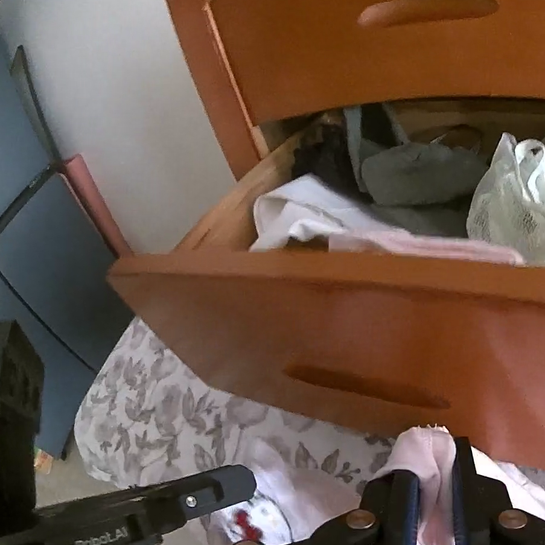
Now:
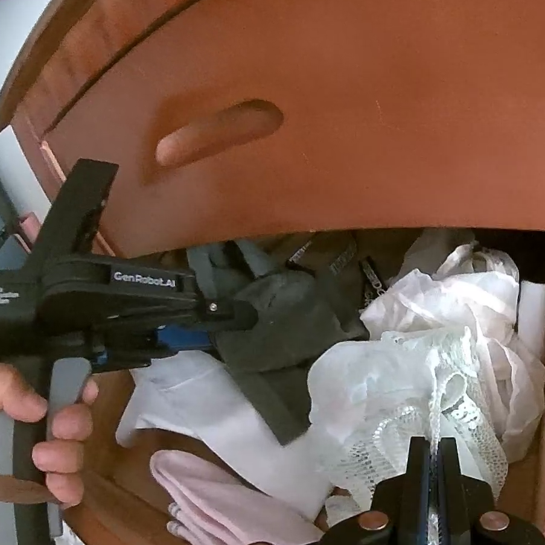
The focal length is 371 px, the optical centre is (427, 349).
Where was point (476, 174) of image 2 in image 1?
out of view
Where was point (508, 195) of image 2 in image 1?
out of view
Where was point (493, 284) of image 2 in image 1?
out of view
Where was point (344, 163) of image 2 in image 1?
[536, 46]
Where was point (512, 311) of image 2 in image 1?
out of view
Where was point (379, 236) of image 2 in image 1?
hidden
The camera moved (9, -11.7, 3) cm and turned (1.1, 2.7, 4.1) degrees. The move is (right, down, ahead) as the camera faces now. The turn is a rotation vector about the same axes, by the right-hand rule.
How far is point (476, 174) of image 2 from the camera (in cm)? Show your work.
In image 1: out of view, so can't triangulate
Depth ≈ 15.0 cm
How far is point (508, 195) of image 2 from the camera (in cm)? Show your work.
In image 1: out of view, so can't triangulate
Depth ≈ 15.6 cm
